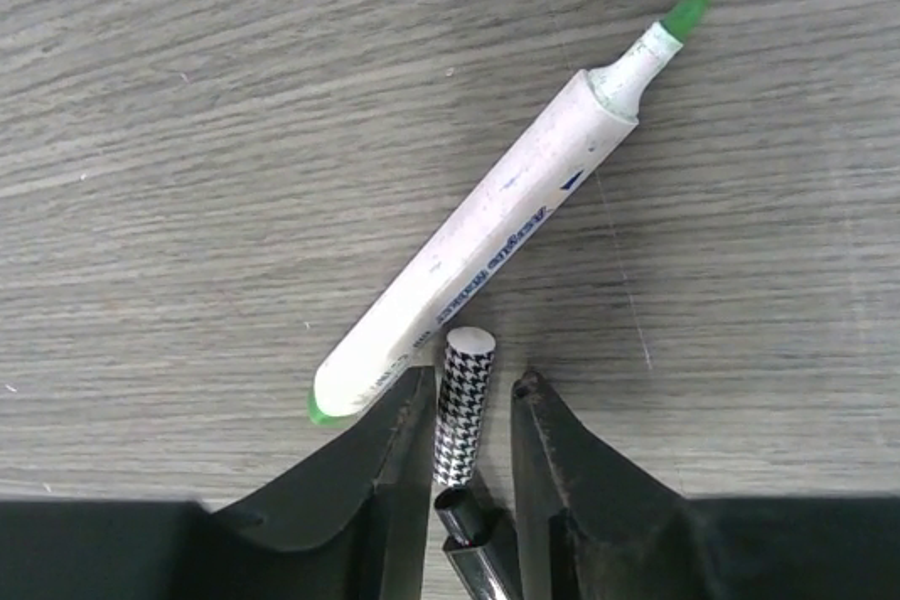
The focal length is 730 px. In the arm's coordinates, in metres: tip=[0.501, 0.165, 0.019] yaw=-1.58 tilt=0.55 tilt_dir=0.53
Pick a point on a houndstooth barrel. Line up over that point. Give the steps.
Houndstooth barrel: pixel (464, 408)
Going straight down, the gripper lands at: (468, 387)
Error right in the picture ≈ 0.000 m
Error up in the picture ≈ -0.004 m
Picture right, in the arm's axes = (cos(yaw), sin(yaw)) = (cos(-1.58), sin(-1.58)) = (-0.009, -1.000)
Picture up, in the arm's axes = (-sin(yaw), cos(yaw)) = (1.000, -0.009)
Move = error right * picture right + error up * picture up = 0.000 * (-0.009, -1.000) + (-0.004) * (1.000, -0.009) = (-0.004, 0.000) m
New position = tip + move = (0.501, 0.165) + (-0.004, 0.000) = (0.497, 0.165) m
Length of the move = sqrt((-0.004)^2 + 0.000^2) = 0.004 m
Lined up already (within 0.02 m)? 0.004 < 0.02, so yes
